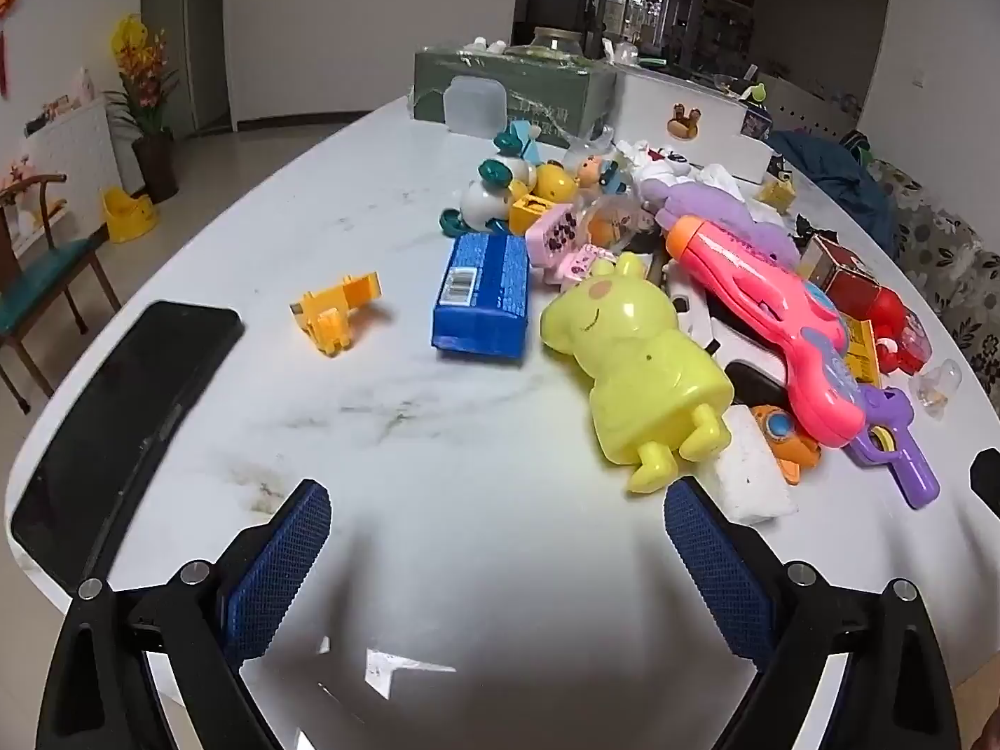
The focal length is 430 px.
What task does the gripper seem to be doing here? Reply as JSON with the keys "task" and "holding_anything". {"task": "picking up or sorting objects on a cluttered table", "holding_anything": false}
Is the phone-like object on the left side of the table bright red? No, it's black.
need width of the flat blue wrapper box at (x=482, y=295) From the image, the width of the flat blue wrapper box at (x=482, y=295) is estimated at 4.1 centimeters.
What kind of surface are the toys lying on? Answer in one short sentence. They are on a white, marble-patterned tabletop.
